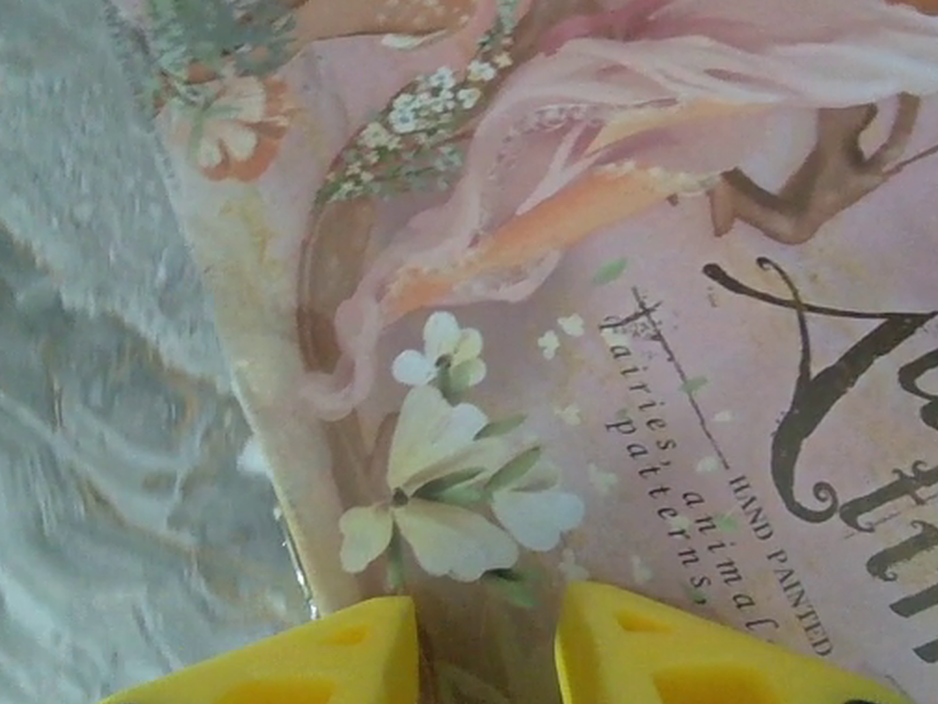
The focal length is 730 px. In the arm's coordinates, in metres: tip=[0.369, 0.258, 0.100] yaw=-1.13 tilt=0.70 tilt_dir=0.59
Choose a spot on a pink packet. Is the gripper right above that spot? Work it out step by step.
Pink packet: at (669, 278)
Spot straight below the gripper: (496, 623)
Offset right in the image ≈ 0.026 m
Offset up in the image ≈ 0.048 m
Image right, in the arm's axes = (cos(yaw), sin(yaw)) = (cos(-1.13), sin(-1.13)) = (0.427, -0.904)
Image up, in the arm's axes = (-sin(yaw), cos(yaw)) = (0.904, 0.427)
Move = offset right × image right + offset up × image up = 0.026 × (0.427, -0.904) + 0.048 × (0.904, 0.427) = (0.054, -0.003) m
Goal = tip + move = (0.369, 0.258) + (0.054, -0.003) = (0.423, 0.255) m
Distance to move = √(0.054² + (-0.003)²) = 0.054 m
Lined up (within 0.02 m)? 0.054 ≥ 0.02, so no
